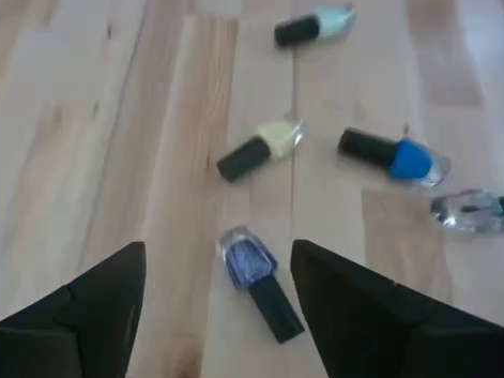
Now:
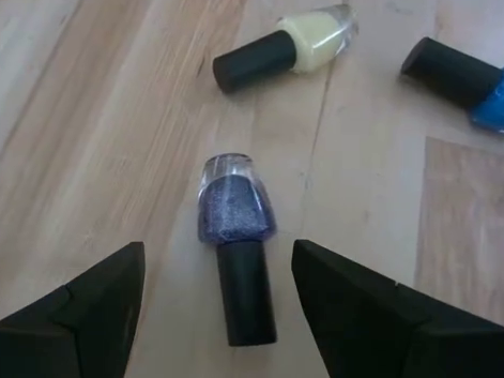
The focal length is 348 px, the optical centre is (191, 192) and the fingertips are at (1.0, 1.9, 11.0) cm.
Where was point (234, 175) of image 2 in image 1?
[245, 240]
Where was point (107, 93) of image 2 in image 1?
[148, 192]
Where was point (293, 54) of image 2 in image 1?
[267, 149]
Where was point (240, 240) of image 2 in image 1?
[261, 279]
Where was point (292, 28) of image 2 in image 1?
[263, 133]
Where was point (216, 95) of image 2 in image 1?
[221, 184]
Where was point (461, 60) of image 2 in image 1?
[372, 139]
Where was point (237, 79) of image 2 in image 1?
[235, 174]
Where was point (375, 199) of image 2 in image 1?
[336, 237]
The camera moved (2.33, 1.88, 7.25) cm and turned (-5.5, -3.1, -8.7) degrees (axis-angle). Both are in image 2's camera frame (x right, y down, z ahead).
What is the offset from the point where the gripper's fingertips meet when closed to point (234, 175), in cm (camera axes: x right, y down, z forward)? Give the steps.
Same point in image 1: (245, 240)
Lens distortion: small
Without the rotation = (245, 240) rotated by (5.5, 3.1, 8.7) degrees = (258, 216)
Parallax in y = 216 - 175 = 41 px
Pixels from centre = 216 - 192 = 24 px
Depth = (focal length * move down - pixels from centre * move ahead) / parallax = (348 * 1.88 - 24 * 7.25) / 41 = (654.24 - 174) / 41 = 480.24 / 41 = 11.7 cm
Right of the camera = (x - centre x) * depth / focal length = (234 - 191) * 11.7 / 348 = 1.4 cm
Down from the camera = (y - centre y) * depth / focal length = (175 - 192) * 11.7 / 348 = -0.6 cm
From the fingertips = (right, down, depth) - fingertips = (1.4, -0.6, 11.7) - (1.0, 1.9, 11.0) = (0.4, -2.5, 0.7) cm
Would closing now pinch that exact spot? no
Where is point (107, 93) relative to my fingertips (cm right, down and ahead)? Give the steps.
Same point in image 1: (148, 192)
Lens distortion: small
Without the rotation = (148, 192) rotated by (5.5, 3.1, 8.7) degrees = (170, 154)
Parallax in x = 170 - 107 = 63 px
Pixels from centre = 170 - 191 = -21 px
Depth = (focal length * move right - pixels from centre * move ahead) / parallax = (348 * 2.33 - (-21) * 7.25) / 63 = (810.84 - (-152.25)) / 63 = 963.09 / 63 = 15.3 cm
Right of the camera = (x - centre x) * depth / focal length = (107 - 191) * 15.3 / 348 = -3.7 cm
Down from the camera = (y - centre y) * depth / focal length = (93 - 192) * 15.3 / 348 = -4.4 cm
From the fingertips = (right, down, depth) - fingertips = (-3.7, -4.4, 15.3) - (1.0, 1.9, 11.0) = (-4.7, -6.3, 4.3) cm
Would closing now pinch that exact spot? no
